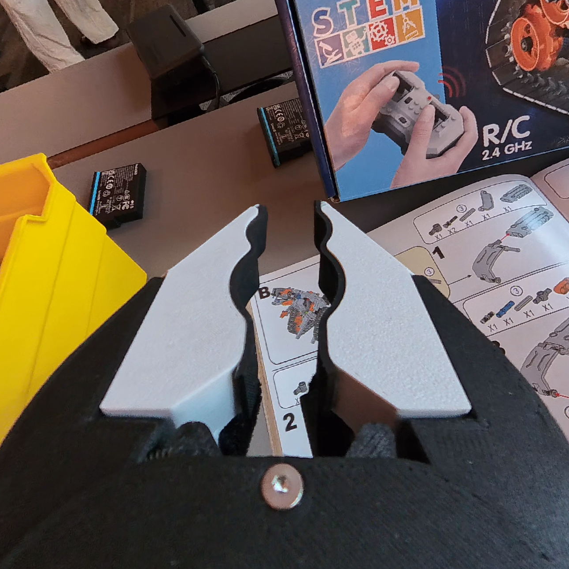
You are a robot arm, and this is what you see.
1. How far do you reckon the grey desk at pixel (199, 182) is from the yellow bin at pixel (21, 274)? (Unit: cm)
Best guess: 15.2 cm.
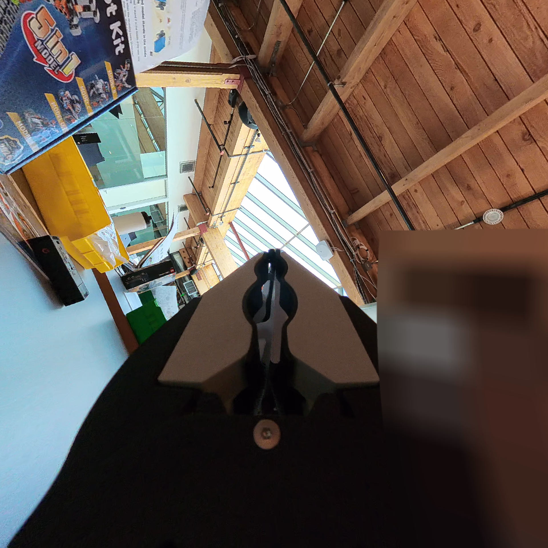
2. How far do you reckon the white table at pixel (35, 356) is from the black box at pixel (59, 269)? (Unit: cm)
Best guess: 16.4 cm.
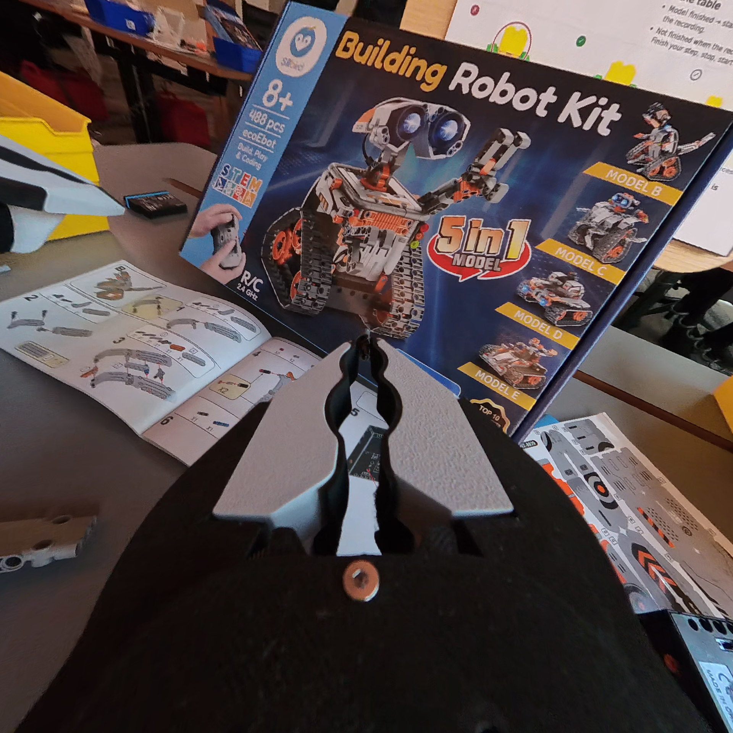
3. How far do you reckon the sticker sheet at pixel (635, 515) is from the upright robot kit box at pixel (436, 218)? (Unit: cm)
Best guess: 25.6 cm.
